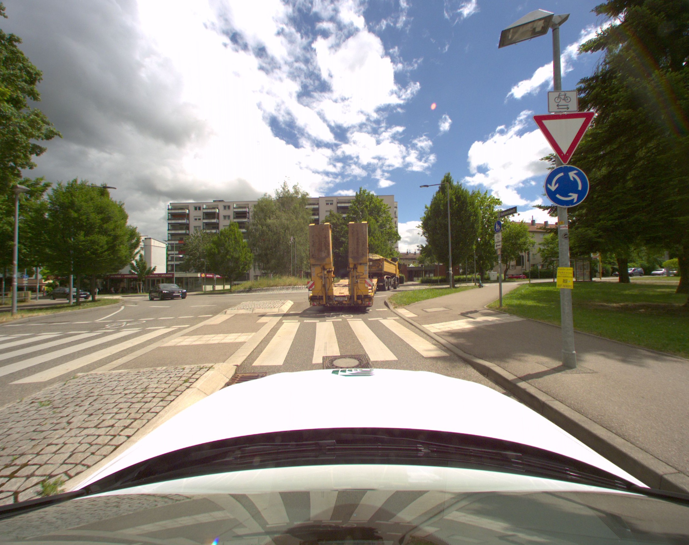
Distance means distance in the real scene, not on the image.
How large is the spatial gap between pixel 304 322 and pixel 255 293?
554 inches

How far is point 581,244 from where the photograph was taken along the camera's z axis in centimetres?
808

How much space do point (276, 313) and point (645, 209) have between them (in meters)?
12.4

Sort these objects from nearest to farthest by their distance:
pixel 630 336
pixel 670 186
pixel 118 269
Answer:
pixel 630 336 → pixel 670 186 → pixel 118 269

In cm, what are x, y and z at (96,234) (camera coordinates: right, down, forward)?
(-1576, -222, 1607)

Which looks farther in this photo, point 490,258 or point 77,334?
point 490,258

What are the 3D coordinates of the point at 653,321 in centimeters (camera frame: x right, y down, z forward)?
(730, 119, 619)

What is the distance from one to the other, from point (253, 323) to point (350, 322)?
120 inches

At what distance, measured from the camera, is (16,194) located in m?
10.5

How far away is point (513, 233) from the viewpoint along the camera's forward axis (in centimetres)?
4408

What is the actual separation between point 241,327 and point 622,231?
38.4 ft

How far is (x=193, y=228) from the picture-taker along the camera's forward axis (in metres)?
71.1

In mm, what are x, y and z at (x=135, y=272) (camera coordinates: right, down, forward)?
(-34816, 205, 42030)

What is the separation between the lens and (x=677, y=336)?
4669 mm

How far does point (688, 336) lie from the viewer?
15.4ft

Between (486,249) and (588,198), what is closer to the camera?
(588,198)

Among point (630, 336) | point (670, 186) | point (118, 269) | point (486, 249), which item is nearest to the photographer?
point (630, 336)

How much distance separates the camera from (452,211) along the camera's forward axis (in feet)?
69.2

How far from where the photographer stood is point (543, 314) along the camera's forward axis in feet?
23.3

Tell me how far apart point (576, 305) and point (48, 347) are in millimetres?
15260

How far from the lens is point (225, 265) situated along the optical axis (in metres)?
37.3

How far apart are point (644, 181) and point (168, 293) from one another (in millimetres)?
27401

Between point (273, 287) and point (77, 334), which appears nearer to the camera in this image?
point (77, 334)
